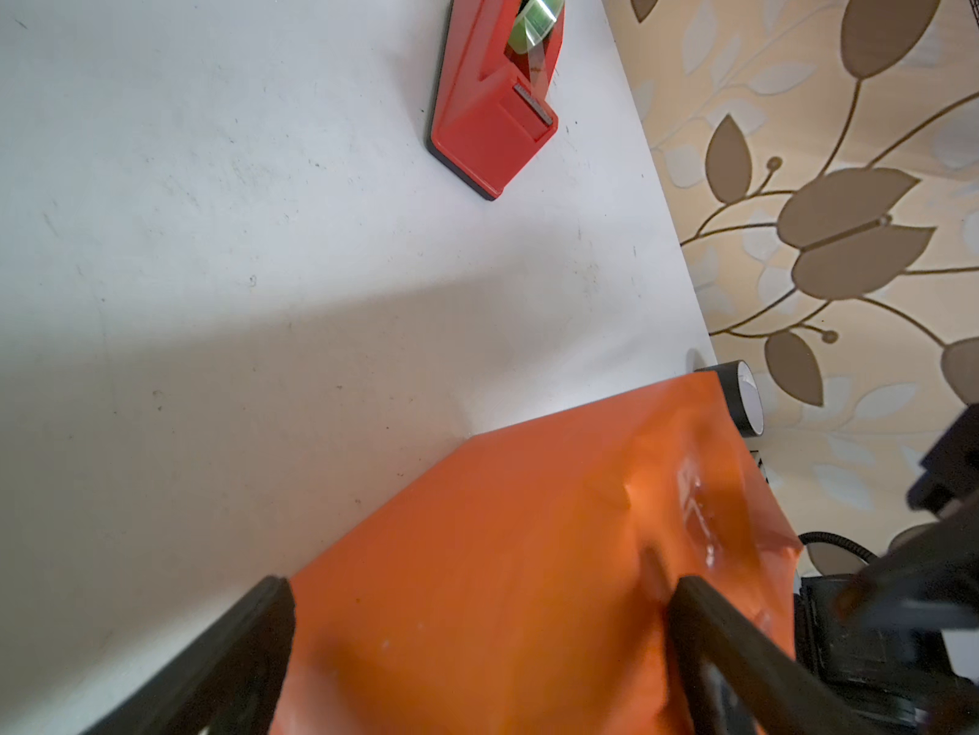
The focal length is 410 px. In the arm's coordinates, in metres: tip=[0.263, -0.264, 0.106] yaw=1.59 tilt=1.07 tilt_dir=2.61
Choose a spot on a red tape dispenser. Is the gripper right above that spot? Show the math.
Red tape dispenser: at (494, 120)
Going straight down, the gripper lands at: (480, 604)
Error right in the image ≈ 0.051 m
Error up in the image ≈ 0.227 m
Image right, in the arm's axes = (cos(yaw), sin(yaw)) = (cos(1.59), sin(1.59)) = (-0.019, 1.000)
Image up, in the arm's axes = (-sin(yaw), cos(yaw)) = (-1.000, -0.019)
Move = error right × image right + error up × image up = 0.051 × (-0.019, 1.000) + 0.227 × (-1.000, -0.019) = (-0.228, 0.047) m
Target = tip + move = (0.263, -0.264) + (-0.228, 0.047) = (0.035, -0.217) m
Length of the move = √((-0.228)² + 0.047²) = 0.233 m
Lined up (within 0.02 m)? 0.233 ≥ 0.02, so no
